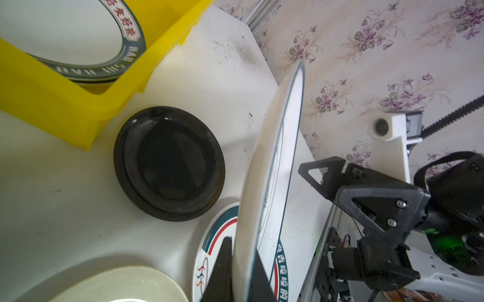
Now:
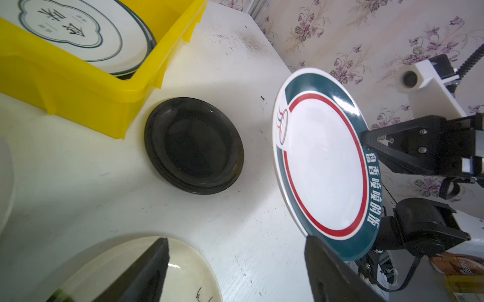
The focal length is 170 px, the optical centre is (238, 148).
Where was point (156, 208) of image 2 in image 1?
[117, 234]
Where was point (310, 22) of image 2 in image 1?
[304, 47]
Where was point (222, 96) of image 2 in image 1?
[210, 108]
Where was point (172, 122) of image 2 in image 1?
[151, 133]
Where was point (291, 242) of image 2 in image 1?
hidden
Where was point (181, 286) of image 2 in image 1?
out of view
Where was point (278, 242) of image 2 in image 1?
hidden
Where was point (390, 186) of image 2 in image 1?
hidden
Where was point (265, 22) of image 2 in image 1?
[262, 36]
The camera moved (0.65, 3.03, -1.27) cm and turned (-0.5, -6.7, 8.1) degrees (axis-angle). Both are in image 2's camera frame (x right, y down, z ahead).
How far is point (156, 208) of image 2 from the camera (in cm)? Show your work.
Match in image 1: (117, 234)
Lens distortion: small, but non-square pixels can throw off triangulation
Estimated depth ≈ 19.8 cm
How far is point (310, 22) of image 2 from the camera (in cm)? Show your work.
Match in image 1: (304, 47)
Lens distortion: small, but non-square pixels can throw off triangulation
Estimated depth ≈ 62.2 cm
